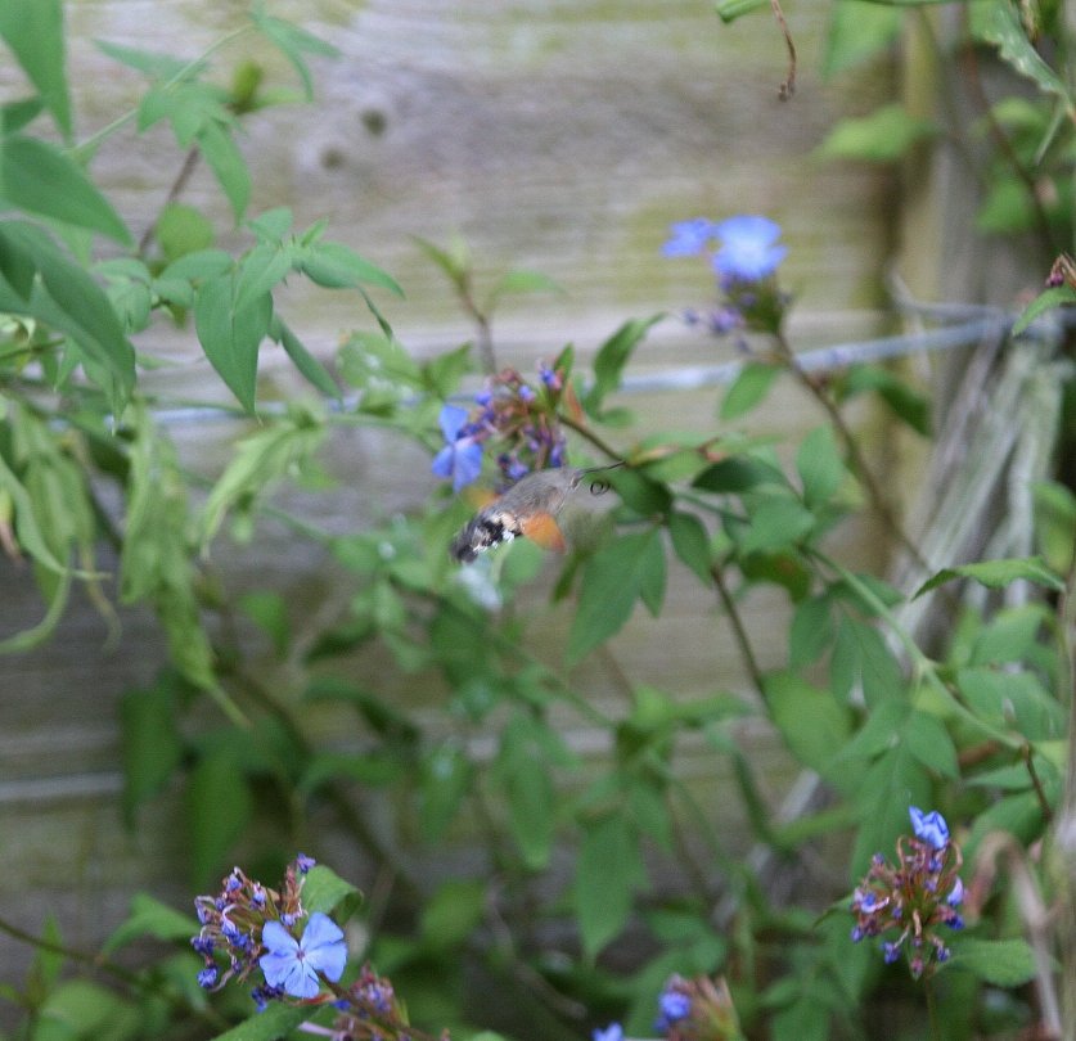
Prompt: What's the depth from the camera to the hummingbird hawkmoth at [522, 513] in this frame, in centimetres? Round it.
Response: 49 centimetres

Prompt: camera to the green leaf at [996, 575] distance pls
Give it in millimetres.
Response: 493 millimetres

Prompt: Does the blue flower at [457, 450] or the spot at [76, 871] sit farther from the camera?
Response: The spot at [76, 871]

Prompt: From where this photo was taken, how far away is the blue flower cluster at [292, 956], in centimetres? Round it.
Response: 44 centimetres

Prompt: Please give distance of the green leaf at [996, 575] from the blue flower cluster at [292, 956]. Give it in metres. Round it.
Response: 0.20 metres

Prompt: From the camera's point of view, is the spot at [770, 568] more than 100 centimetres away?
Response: No

